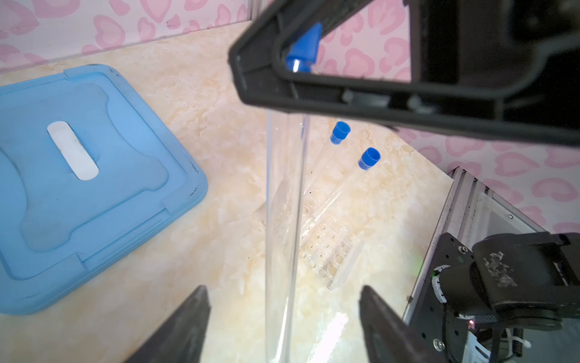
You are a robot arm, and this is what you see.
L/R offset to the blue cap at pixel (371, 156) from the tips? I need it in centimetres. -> 9.3 right
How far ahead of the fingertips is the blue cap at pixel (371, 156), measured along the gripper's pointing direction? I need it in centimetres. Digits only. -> 13.3
